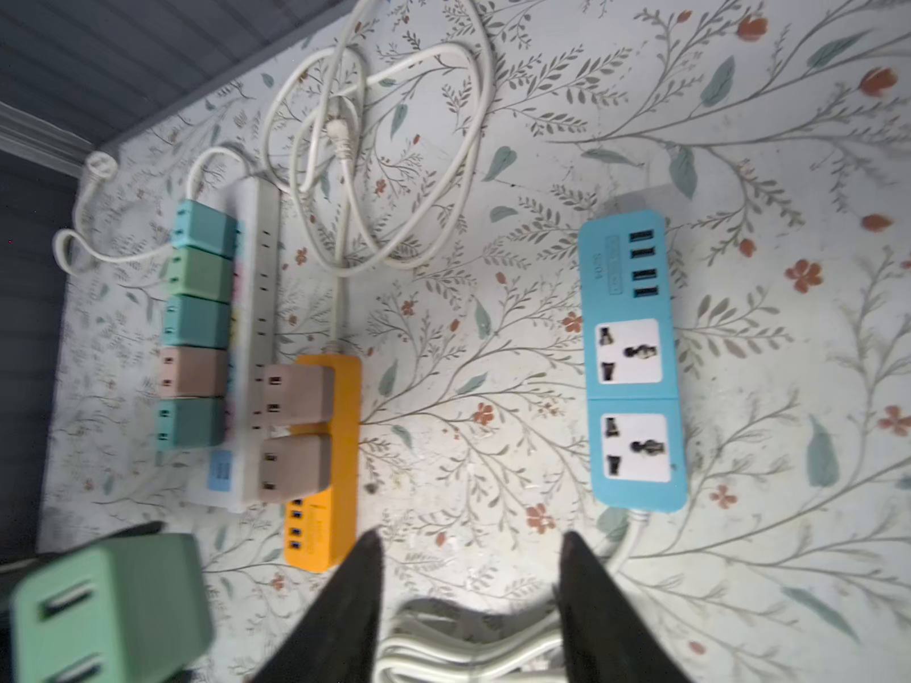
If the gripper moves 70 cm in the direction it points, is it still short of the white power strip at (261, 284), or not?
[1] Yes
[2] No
[2] No

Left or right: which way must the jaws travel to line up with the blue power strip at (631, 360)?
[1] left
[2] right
[2] right

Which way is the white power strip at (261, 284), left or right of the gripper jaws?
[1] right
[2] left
[2] left

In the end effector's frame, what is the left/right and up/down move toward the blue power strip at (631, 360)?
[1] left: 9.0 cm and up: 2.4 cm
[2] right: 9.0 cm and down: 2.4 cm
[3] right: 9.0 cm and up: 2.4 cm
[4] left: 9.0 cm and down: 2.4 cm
[2] right: 9.0 cm and down: 2.4 cm

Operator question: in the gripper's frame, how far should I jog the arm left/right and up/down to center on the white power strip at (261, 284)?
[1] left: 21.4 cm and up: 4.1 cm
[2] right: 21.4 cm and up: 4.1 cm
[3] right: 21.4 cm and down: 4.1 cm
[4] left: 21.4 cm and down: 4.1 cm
[4] left: 21.4 cm and down: 4.1 cm

